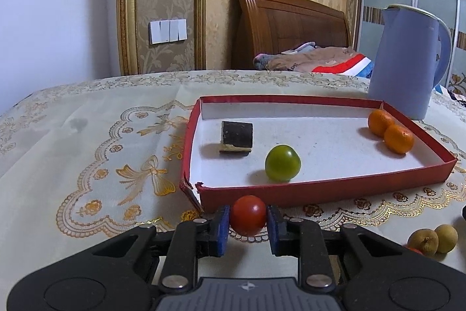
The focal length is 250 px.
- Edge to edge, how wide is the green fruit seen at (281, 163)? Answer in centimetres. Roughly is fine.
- Around 3 centimetres.
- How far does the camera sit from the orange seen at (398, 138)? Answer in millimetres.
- Around 289 millimetres.
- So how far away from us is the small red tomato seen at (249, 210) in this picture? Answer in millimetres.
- Around 137 millimetres.
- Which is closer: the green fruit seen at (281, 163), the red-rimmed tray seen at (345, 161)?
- The green fruit.
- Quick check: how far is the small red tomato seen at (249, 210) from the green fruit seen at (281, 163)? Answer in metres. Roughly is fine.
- Around 0.10 metres.
